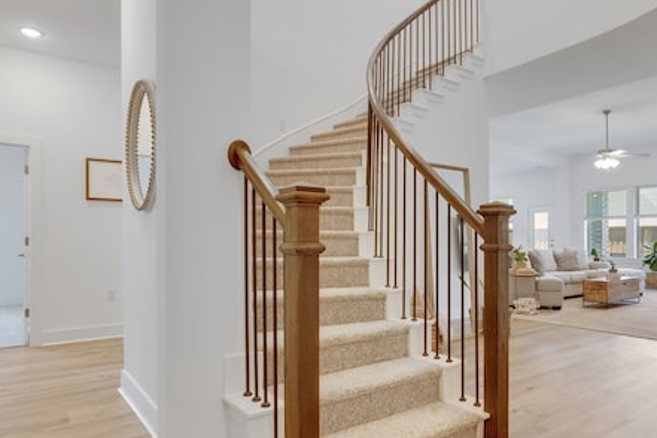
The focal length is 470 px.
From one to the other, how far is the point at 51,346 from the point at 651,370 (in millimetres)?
5260

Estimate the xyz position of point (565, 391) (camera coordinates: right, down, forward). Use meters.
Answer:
(1.57, 1.14, 3.01)

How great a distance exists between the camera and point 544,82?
17.0 feet

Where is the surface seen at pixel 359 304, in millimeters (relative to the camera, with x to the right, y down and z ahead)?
(178, 483, 2633)

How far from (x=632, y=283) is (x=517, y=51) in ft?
15.2

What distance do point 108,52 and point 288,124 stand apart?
6.08ft

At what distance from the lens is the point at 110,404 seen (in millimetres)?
2938

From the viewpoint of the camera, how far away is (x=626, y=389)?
9.91 feet

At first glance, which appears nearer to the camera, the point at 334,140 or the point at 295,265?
the point at 295,265

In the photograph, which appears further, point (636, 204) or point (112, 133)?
point (636, 204)

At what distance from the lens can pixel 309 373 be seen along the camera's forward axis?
1584 mm

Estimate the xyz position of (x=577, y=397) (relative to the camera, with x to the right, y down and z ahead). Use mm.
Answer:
(1588, 1137, 2896)

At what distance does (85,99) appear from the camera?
16.6 feet

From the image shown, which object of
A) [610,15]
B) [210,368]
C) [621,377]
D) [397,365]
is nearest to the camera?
[210,368]

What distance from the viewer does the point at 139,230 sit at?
108 inches

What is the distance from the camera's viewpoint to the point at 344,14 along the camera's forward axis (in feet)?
18.4

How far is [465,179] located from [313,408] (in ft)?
12.7

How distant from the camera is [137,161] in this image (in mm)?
2845

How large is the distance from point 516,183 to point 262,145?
940 centimetres

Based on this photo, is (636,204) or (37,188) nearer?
(37,188)

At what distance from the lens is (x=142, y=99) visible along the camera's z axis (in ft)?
8.88

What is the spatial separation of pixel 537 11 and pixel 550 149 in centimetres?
674

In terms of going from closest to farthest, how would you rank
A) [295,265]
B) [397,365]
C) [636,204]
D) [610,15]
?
[295,265], [397,365], [610,15], [636,204]
